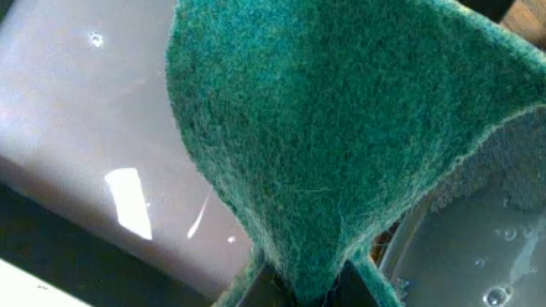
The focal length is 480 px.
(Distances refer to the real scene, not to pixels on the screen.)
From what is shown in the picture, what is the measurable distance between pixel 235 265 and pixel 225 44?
18.6cm

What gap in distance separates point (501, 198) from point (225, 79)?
0.204 m

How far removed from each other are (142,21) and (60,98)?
0.053 metres

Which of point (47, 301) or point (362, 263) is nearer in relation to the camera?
point (362, 263)

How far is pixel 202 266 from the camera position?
0.249 metres

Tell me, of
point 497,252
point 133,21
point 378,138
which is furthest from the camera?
point 497,252

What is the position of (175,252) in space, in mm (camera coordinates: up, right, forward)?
(-49, -48, 247)

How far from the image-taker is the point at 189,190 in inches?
9.44

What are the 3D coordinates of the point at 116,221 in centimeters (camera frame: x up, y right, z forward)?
(-3.3, -7.7, 24.2)

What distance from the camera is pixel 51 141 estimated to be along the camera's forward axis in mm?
232

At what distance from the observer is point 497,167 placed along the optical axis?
23.3 cm

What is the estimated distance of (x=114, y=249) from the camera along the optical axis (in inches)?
9.58

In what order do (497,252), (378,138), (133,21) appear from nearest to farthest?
(378,138), (133,21), (497,252)

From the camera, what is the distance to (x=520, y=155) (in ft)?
0.761

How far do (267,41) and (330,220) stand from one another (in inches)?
1.23

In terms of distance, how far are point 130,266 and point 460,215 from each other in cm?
16.6

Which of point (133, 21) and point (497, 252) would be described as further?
point (497, 252)

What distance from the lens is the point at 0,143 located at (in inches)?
9.12

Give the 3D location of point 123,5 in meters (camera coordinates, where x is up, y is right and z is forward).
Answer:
(0.068, -0.068, 0.218)

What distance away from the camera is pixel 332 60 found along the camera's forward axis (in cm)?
7.5

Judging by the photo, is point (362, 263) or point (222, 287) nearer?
point (362, 263)

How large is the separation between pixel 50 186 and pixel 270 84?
0.634ft

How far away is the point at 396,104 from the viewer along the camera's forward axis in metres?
0.076
